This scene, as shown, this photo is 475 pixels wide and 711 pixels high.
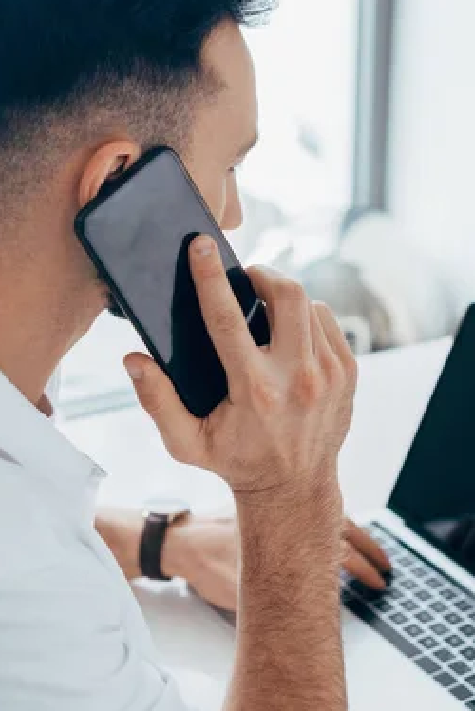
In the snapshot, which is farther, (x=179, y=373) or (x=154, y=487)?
(x=154, y=487)

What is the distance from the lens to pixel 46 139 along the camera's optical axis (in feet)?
2.52

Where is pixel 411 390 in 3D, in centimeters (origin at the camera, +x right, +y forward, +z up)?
(21, 142, -4)

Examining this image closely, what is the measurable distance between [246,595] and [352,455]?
46cm

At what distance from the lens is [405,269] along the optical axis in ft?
6.51

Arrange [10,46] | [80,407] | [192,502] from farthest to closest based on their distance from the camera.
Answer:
[80,407]
[192,502]
[10,46]

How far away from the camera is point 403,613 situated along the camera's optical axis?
1014mm

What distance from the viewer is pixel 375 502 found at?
1.19 metres

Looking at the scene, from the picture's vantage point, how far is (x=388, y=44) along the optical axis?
205 centimetres

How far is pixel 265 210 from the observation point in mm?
2065

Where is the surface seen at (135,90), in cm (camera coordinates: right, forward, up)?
(-7, 79, 17)

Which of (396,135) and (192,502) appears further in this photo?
(396,135)

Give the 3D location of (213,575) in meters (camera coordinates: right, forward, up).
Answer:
(-0.02, 1.03, -0.19)

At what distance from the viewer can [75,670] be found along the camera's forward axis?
0.63m

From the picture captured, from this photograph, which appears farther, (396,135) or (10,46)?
(396,135)

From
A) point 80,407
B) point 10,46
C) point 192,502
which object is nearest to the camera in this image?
point 10,46

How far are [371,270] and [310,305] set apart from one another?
1.12 meters

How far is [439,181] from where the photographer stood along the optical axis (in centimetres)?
202

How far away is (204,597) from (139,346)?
3.14ft

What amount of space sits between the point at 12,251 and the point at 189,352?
15cm

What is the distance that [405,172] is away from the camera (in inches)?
82.7

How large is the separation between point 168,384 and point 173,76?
0.69 feet

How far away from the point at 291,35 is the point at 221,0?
1.27 metres
